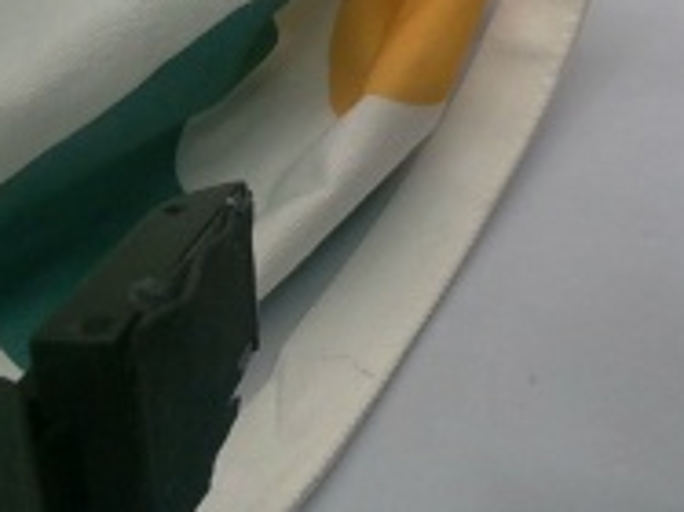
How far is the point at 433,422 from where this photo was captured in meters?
0.17

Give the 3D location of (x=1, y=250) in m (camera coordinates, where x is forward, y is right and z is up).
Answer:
(0.188, -0.074, 0.002)

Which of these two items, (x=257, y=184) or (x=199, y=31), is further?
(x=257, y=184)

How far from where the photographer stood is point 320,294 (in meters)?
0.18

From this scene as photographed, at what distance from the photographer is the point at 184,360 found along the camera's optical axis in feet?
0.26

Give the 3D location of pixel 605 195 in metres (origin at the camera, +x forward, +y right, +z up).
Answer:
(0.184, 0.063, 0.014)

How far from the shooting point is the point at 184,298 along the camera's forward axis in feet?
0.26

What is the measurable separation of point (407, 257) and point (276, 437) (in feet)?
0.15

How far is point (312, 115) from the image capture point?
0.20 m

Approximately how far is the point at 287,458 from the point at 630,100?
121mm

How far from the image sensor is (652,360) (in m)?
0.16

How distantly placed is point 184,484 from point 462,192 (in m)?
0.12

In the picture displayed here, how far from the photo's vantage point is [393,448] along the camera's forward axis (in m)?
0.16

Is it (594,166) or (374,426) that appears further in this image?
(594,166)

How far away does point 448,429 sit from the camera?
164 millimetres

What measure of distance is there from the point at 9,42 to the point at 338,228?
0.08 meters

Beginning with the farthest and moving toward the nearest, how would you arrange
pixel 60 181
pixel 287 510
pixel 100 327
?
1. pixel 60 181
2. pixel 287 510
3. pixel 100 327

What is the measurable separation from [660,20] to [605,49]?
0.02 metres

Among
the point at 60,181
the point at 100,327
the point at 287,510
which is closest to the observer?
the point at 100,327

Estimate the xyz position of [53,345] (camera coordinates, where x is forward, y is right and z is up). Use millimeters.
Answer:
(71, -24, -7)

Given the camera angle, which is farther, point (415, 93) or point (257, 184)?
point (257, 184)

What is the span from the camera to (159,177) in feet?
0.65

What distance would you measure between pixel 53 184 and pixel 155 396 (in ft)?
0.40
